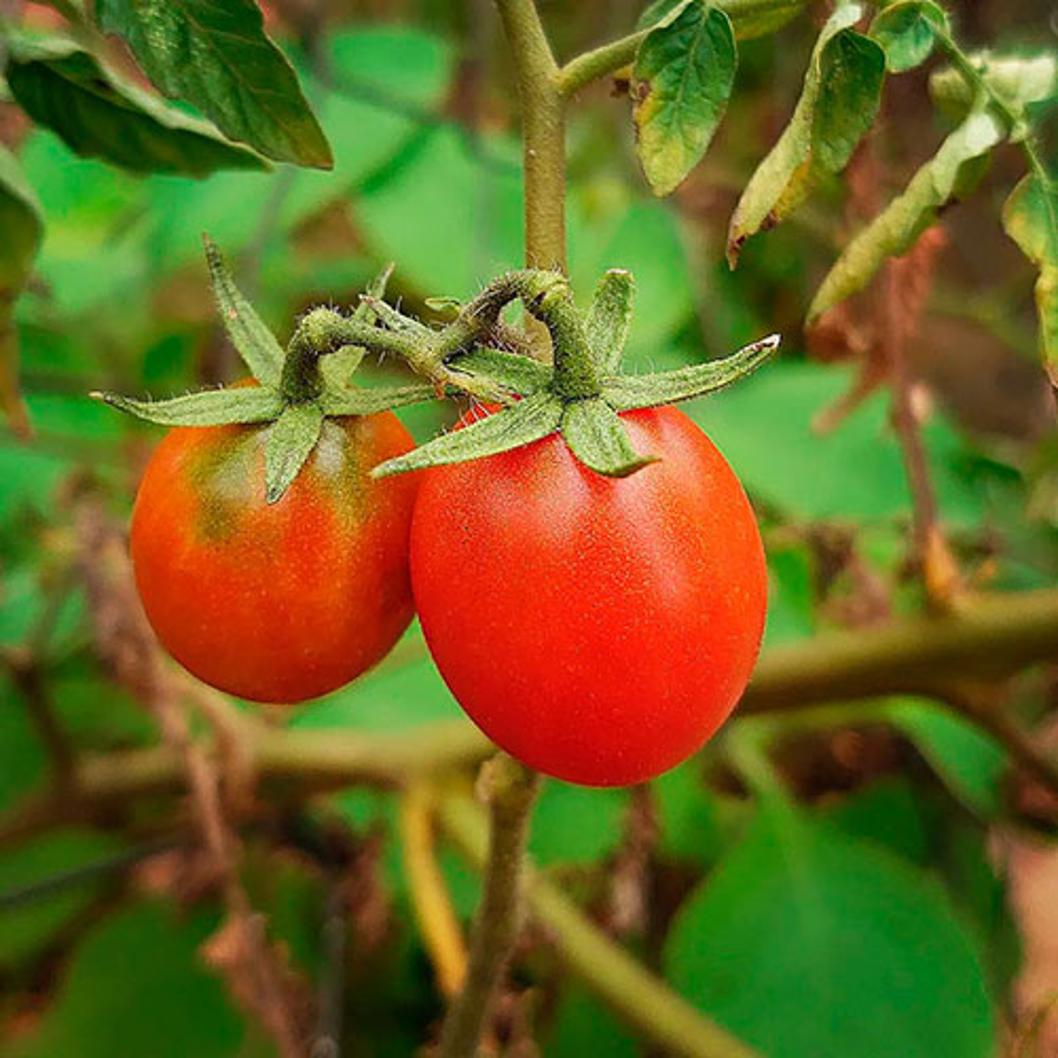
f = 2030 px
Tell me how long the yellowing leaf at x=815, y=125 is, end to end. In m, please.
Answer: About 0.029 meters.
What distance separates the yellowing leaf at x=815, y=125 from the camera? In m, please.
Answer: About 0.206 meters.
